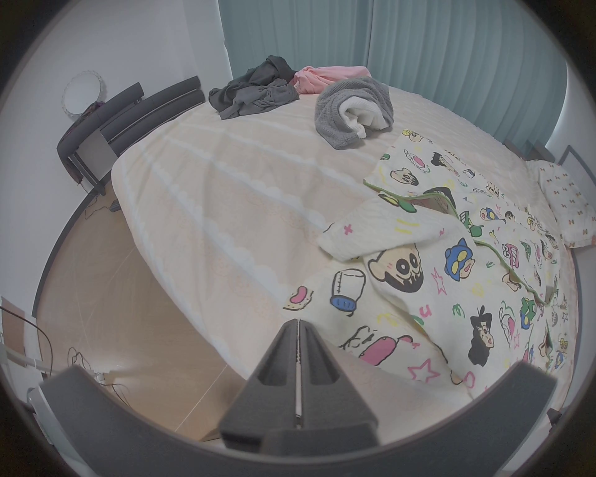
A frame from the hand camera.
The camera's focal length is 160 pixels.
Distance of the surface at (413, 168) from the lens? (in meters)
From where the picture was taken, the surface at (413, 168) is about 0.204 meters away.

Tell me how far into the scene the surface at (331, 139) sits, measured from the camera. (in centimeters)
The surface at (331, 139) sits 23.8 centimeters from the camera.

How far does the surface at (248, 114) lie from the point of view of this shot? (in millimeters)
The distance from the camera to the surface at (248, 114) is 344 millimeters.

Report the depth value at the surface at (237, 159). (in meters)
The estimated depth of the surface at (237, 159) from the camera is 0.226 meters.

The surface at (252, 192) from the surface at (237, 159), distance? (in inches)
Measured point to point, the surface at (252, 192) and the surface at (237, 159) are 3.4 inches apart.

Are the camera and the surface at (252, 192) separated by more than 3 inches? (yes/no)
yes

